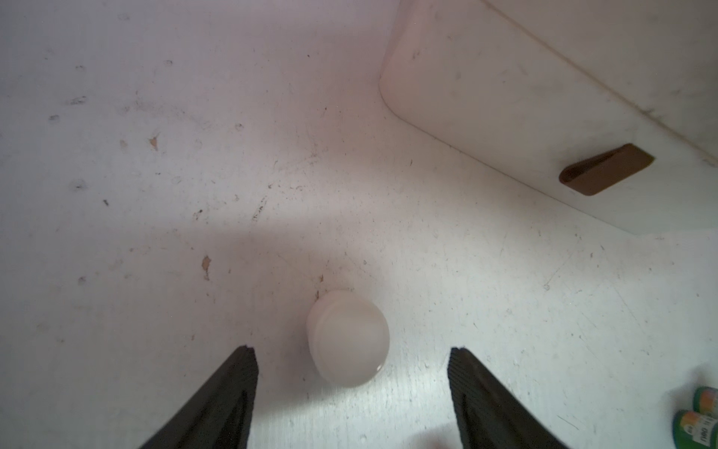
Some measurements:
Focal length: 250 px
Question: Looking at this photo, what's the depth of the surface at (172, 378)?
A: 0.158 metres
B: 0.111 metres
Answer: B

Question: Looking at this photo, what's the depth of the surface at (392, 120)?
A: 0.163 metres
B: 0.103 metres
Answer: A

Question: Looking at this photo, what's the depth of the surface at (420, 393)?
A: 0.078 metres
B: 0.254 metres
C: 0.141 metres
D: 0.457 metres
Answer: C

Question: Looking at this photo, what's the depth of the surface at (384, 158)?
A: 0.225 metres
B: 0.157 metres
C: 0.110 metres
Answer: B

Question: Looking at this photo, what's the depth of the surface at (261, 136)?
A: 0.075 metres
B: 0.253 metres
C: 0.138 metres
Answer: C

